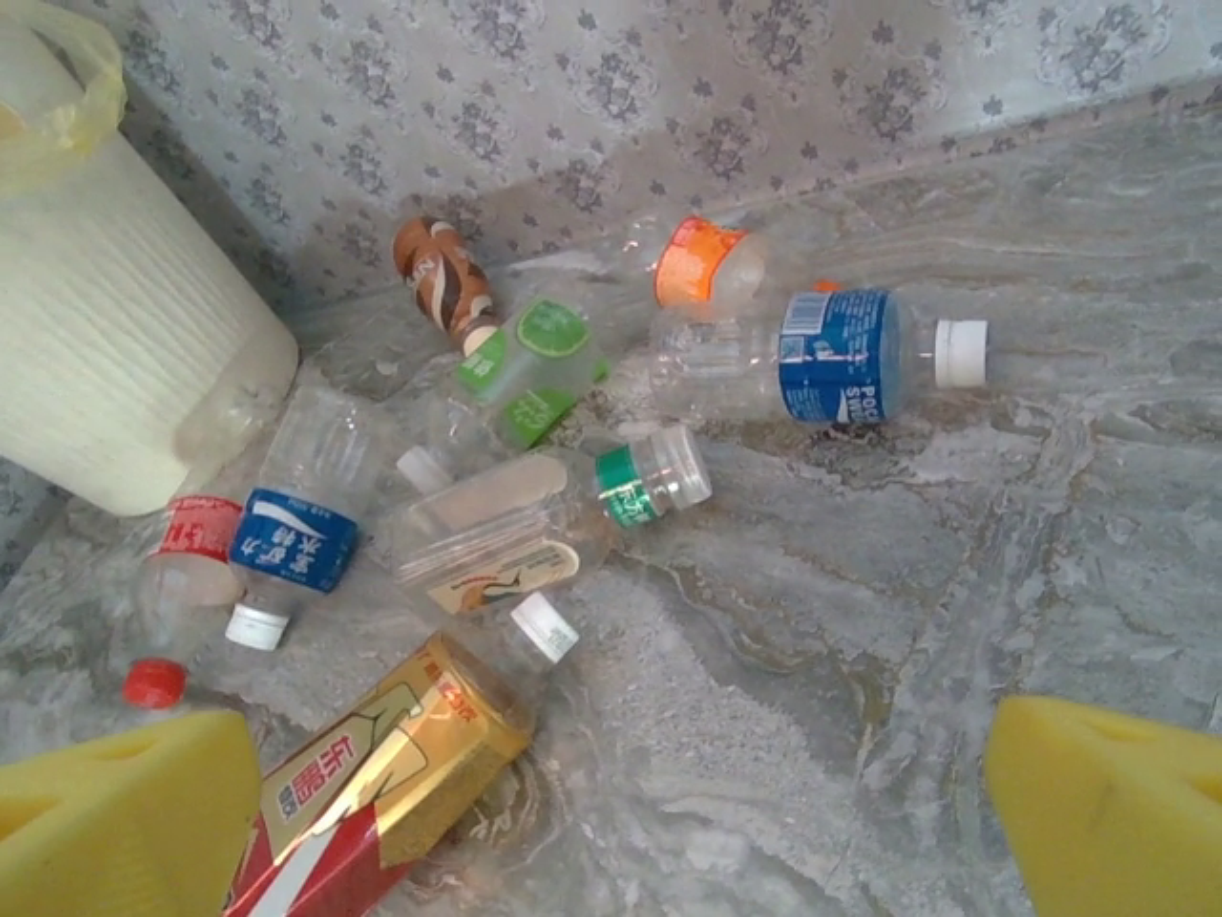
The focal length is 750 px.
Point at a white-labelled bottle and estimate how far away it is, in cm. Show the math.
Pixel: (537, 520)
Opposite edges: (394, 574), (702, 459)
Span in pixels = sqrt((702 - 394)**2 + (574 - 459)**2) = 329 px
Physical span ~ 16.5 cm
Depth = focal length * physical span / span in pixels = 750 * 16.5 / 329 = 37.6 cm
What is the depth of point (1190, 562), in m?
0.279
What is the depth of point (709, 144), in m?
0.532
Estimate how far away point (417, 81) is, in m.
0.540
